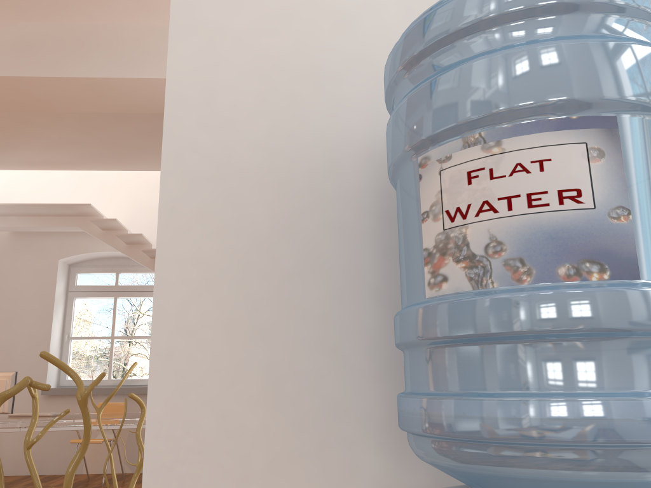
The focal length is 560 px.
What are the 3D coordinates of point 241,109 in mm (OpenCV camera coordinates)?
(-150, -242, 1015)

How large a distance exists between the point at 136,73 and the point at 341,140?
10.2 feet

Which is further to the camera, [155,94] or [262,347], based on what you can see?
[155,94]

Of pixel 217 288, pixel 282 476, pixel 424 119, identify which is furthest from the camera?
pixel 217 288

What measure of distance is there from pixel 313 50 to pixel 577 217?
0.66 metres

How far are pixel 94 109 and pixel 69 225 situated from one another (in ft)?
10.1

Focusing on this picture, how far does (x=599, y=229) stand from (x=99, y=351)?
9.59 meters

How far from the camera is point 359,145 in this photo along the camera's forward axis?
101cm

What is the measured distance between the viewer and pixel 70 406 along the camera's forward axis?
6.91 meters

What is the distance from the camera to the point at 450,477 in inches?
34.8

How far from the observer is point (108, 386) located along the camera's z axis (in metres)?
7.32

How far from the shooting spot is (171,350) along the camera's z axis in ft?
2.98

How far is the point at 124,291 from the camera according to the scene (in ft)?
24.9

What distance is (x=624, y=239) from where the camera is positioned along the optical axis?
0.53 meters

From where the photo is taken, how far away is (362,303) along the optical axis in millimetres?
942

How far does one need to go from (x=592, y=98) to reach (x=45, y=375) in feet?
25.1

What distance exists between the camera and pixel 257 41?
1.05 m

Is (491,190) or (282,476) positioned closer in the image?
(491,190)

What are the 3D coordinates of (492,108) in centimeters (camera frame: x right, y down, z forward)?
(17, -14, 58)

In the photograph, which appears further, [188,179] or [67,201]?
[67,201]

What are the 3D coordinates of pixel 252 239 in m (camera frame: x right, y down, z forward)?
(-0.12, -0.01, 0.96)

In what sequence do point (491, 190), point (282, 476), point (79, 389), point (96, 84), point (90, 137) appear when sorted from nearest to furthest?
point (491, 190), point (282, 476), point (79, 389), point (96, 84), point (90, 137)

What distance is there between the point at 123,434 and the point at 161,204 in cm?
673
